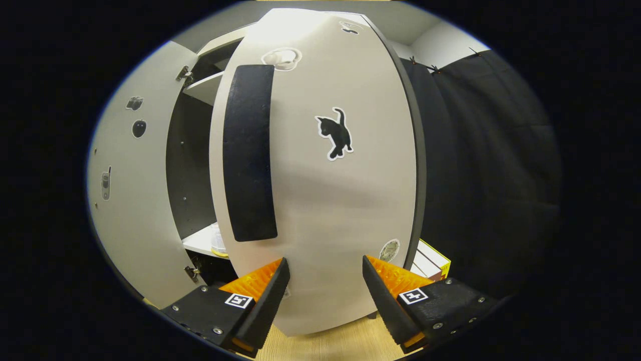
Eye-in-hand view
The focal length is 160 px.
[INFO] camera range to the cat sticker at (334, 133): 142 millimeters.
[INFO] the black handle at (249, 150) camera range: 105 millimeters.
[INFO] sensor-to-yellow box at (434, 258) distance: 279 millimeters.
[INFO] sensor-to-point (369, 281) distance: 112 millimeters.
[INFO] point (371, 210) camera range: 162 millimeters.
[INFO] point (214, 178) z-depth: 108 millimeters.
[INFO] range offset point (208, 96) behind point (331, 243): 179 millimeters.
